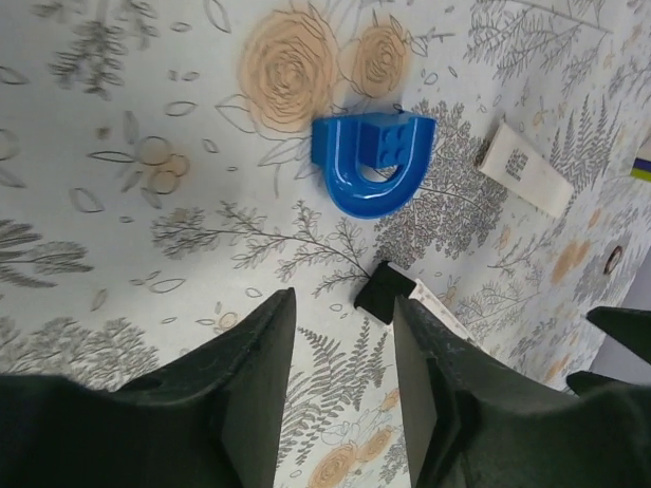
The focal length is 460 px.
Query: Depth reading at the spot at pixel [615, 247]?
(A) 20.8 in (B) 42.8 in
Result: A
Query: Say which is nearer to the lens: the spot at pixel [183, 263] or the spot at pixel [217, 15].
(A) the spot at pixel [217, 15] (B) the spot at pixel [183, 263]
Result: A
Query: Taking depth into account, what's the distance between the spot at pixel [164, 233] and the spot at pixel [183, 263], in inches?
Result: 0.5 in
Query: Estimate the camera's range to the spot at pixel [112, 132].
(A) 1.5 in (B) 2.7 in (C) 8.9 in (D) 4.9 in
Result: D
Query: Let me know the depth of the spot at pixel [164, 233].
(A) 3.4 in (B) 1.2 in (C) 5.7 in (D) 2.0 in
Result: C
